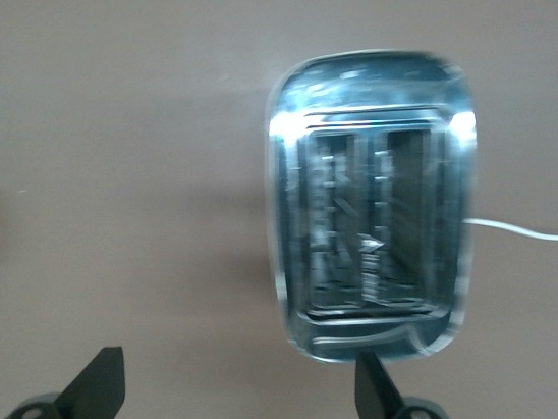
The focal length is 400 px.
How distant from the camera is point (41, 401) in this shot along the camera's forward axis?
4.56 inches

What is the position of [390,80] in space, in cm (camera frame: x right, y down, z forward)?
(8.0, -9.3, 28.7)

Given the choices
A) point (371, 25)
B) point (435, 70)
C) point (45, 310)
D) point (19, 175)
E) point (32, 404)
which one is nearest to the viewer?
point (32, 404)

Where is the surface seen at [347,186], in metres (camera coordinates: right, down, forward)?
(0.053, -0.018, 0.308)

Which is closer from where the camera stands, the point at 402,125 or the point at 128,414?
the point at 402,125

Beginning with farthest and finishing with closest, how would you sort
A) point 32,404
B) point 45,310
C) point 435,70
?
point 45,310
point 435,70
point 32,404

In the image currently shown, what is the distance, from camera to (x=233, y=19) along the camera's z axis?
45.3 centimetres

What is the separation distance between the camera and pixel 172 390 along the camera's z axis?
0.538 metres

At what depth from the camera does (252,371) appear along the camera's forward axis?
0.533 meters

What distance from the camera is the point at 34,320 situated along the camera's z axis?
0.520 meters

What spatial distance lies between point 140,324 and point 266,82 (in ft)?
1.159

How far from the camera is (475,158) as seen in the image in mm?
481

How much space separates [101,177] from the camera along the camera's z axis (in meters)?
0.485

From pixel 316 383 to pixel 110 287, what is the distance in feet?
1.003

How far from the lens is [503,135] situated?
1.561 ft

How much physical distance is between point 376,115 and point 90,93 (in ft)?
1.159

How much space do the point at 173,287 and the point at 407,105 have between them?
0.367 meters

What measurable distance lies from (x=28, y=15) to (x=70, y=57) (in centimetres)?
6.6

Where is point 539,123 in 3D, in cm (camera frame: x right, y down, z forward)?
(30.9, -10.2, 47.3)

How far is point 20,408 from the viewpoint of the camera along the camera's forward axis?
0.359 ft

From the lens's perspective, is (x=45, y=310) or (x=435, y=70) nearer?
(x=435, y=70)

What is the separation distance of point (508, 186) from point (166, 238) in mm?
430

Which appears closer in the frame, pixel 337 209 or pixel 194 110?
pixel 337 209
